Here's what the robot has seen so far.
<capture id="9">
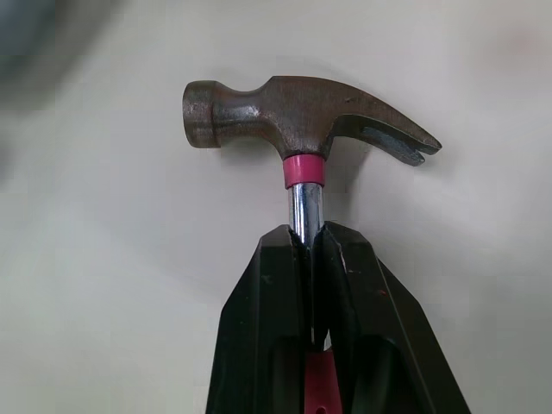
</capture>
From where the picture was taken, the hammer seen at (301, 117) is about 9.7cm away.
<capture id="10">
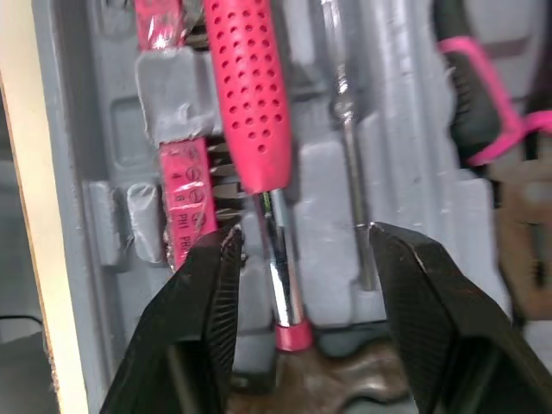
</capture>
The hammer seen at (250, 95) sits 11.1cm from the camera.
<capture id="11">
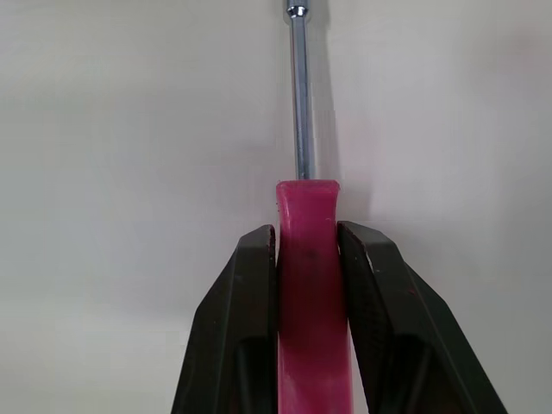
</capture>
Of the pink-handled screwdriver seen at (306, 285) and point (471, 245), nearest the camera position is the pink-handled screwdriver seen at (306, 285).
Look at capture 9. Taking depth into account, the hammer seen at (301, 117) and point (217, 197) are 3.8cm apart.
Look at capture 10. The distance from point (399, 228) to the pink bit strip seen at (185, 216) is 7.1cm.
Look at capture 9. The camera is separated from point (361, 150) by 11.2cm.
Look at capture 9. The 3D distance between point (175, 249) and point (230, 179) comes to 2.9cm.
